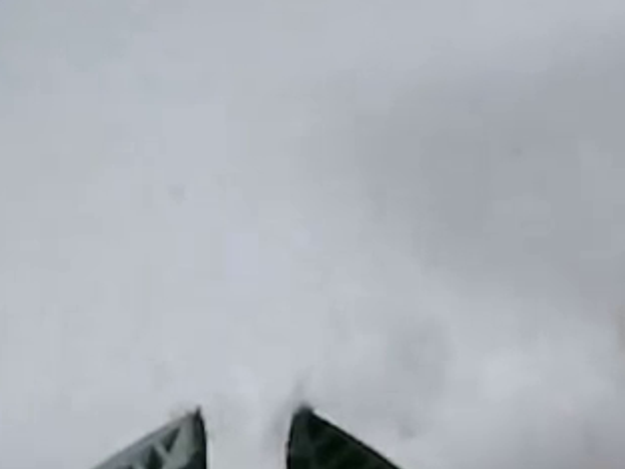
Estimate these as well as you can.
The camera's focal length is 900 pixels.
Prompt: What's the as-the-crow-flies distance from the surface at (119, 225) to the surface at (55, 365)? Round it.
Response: The actual distance between the surface at (119, 225) and the surface at (55, 365) is close to 2 in.

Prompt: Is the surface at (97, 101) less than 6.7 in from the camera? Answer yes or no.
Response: No.

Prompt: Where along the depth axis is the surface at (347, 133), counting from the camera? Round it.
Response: The z-distance from the camera to the surface at (347, 133) is 12 in.

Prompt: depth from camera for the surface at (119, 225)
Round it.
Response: Seen from the camera, the surface at (119, 225) lies at a depth of 12 in.

